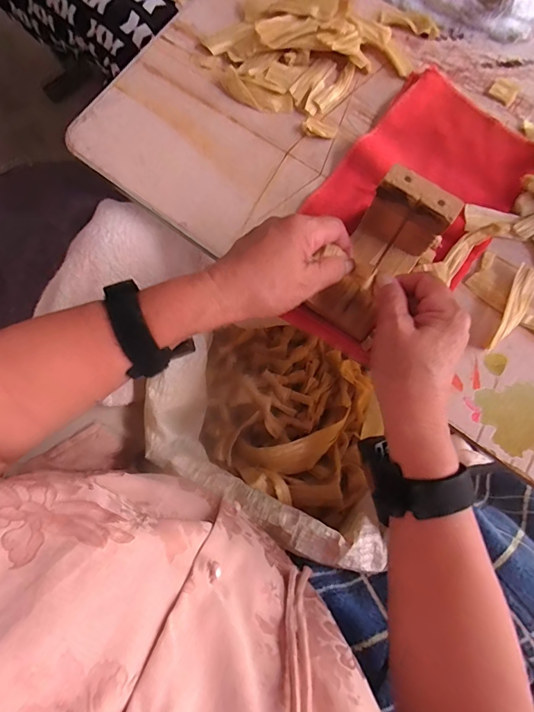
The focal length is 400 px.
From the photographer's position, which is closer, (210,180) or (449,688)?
(449,688)

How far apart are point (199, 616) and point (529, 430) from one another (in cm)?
30.2

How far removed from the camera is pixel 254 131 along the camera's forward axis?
39.6 cm

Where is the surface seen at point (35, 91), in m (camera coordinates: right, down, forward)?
(-0.533, -0.606, 0.925)

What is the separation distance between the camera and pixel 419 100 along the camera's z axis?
0.39 meters

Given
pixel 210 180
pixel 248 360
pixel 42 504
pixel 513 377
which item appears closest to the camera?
pixel 42 504

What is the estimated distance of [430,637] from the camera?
0.811 ft

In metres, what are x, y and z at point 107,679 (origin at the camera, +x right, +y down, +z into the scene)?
(-0.062, 0.125, 0.156)

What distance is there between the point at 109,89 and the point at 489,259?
40.3 cm

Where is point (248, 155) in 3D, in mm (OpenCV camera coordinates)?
(-18, -195, 390)

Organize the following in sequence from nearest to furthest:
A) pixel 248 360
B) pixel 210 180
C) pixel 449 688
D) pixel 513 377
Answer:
1. pixel 449 688
2. pixel 513 377
3. pixel 210 180
4. pixel 248 360

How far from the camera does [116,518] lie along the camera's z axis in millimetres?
213

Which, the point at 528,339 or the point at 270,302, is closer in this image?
the point at 270,302

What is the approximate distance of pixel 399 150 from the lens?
1.251ft

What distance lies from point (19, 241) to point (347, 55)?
547mm

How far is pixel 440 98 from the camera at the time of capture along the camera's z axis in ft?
1.26

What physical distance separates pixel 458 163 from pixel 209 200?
0.781 ft

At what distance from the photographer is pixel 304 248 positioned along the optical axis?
0.29 m

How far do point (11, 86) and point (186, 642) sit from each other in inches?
46.41

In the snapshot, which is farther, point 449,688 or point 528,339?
point 528,339

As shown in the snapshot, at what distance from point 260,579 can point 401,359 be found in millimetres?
172

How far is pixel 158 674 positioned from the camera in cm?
16.9

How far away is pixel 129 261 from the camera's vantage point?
382mm
